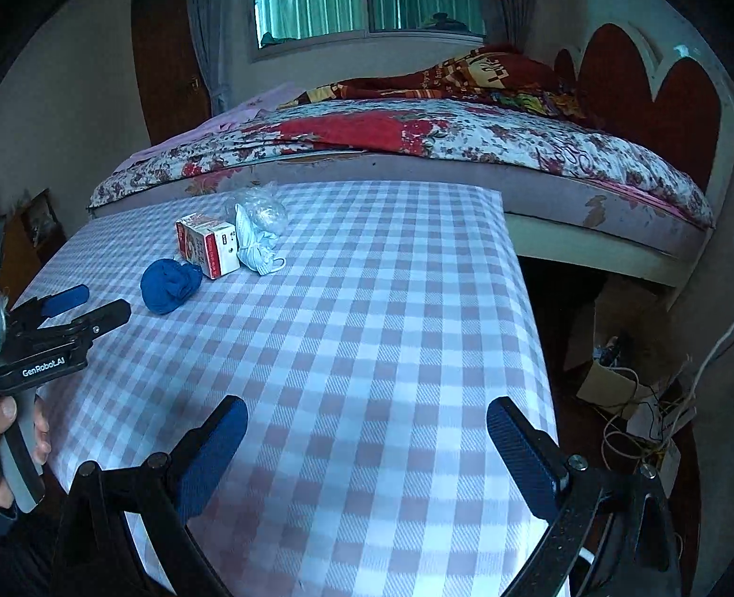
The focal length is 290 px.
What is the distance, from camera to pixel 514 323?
205 mm

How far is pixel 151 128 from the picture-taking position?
1.756 metres

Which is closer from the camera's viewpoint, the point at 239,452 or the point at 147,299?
the point at 239,452

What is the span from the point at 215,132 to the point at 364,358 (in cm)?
91.3

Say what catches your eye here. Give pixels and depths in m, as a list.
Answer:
- cardboard box (609, 373): 0.483 m

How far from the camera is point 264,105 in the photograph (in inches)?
46.91

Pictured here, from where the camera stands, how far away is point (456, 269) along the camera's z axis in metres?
0.259

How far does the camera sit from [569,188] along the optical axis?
422mm

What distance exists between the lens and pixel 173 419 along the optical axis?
6.53 inches

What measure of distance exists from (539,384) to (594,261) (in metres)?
0.552

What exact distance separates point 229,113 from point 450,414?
1.672 m

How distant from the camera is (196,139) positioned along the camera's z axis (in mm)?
713

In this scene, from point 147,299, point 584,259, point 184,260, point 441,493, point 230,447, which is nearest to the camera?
point 230,447

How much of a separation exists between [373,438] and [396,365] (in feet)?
0.176

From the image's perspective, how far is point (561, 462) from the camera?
0.195ft

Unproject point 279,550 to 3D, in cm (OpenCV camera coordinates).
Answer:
(-4.6, 13.1, 10.4)

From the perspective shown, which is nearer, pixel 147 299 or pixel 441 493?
pixel 441 493

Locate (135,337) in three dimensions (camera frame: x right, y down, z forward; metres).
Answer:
(-0.243, 0.037, 0.232)
